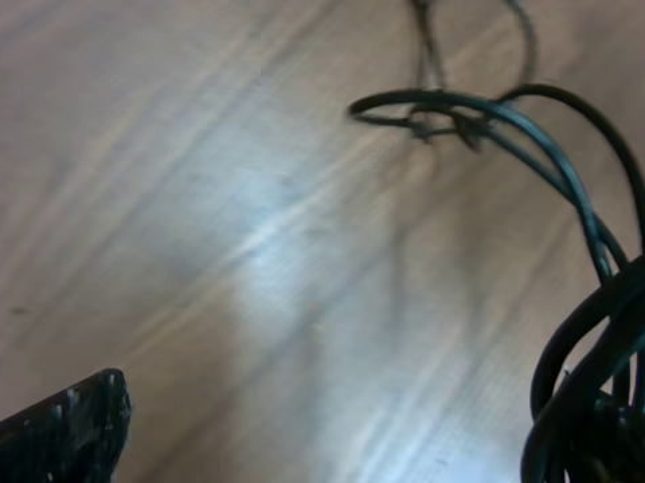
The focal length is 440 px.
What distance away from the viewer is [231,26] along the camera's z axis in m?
0.331

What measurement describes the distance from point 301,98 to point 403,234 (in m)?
0.132

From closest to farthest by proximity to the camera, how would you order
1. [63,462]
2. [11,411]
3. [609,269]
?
[63,462]
[11,411]
[609,269]

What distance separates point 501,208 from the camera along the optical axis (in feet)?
1.198

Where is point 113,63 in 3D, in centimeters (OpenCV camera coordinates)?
(-14.6, -12.5, 31.3)

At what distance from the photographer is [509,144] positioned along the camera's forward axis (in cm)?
37.1

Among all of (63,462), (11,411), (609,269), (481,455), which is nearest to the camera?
(63,462)

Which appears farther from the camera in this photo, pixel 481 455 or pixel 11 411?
pixel 481 455

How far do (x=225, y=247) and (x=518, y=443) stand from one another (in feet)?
0.937

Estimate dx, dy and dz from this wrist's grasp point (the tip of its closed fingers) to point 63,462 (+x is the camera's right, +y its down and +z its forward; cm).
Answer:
(-5.0, 0.5, -1.6)

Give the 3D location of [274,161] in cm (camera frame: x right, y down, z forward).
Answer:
(-3.5, -6.0, 33.0)

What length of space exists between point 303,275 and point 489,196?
17.3 centimetres

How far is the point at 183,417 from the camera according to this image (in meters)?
0.303

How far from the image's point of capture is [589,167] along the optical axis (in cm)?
38.7

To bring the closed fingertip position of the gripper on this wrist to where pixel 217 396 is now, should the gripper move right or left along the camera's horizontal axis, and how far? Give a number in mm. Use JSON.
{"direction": "left", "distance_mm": 78}

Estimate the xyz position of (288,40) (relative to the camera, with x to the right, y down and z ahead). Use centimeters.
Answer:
(-2.6, -15.5, 33.9)

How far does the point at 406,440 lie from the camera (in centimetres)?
33.3

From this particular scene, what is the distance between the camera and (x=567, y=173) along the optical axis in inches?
15.01

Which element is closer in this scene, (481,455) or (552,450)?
(552,450)

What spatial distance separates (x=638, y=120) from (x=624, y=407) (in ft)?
1.450

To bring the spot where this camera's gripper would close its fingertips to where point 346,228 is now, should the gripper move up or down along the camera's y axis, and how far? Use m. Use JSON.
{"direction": "up", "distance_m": 0.044}

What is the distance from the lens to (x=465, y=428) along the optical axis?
1.125ft

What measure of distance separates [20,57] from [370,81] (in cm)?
24.5

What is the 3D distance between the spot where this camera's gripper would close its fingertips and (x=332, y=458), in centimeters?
25.8

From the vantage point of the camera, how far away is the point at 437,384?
34.1cm

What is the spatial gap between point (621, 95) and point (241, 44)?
35.5cm
